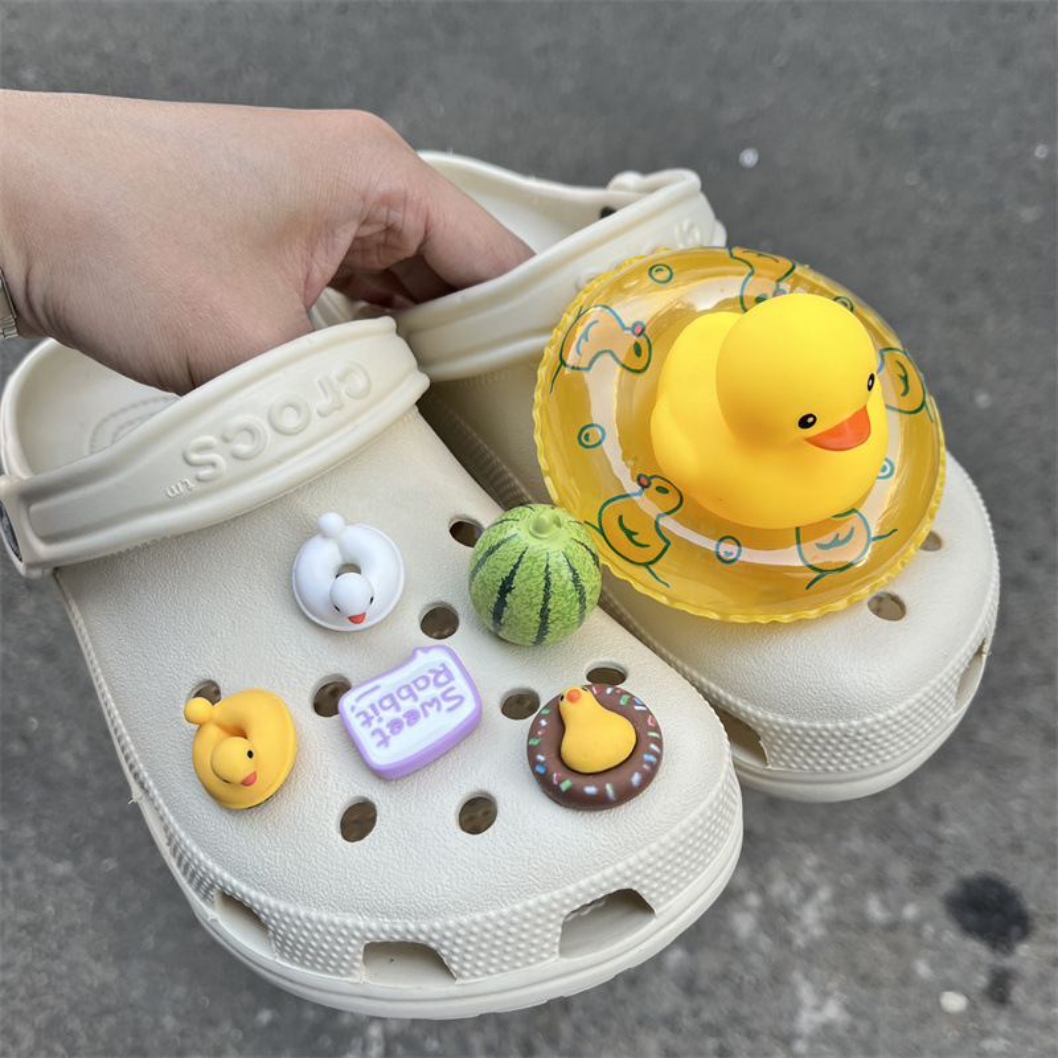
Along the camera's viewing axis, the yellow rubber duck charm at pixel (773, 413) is 0.29 m out.
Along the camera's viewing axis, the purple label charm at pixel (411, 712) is 0.30 m out.
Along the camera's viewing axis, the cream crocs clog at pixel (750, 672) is 0.33 m out.
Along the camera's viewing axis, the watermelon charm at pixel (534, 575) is 0.30 m out.
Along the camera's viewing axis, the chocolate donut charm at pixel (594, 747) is 0.30 m out.
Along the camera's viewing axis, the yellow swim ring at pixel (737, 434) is 0.31 m out.
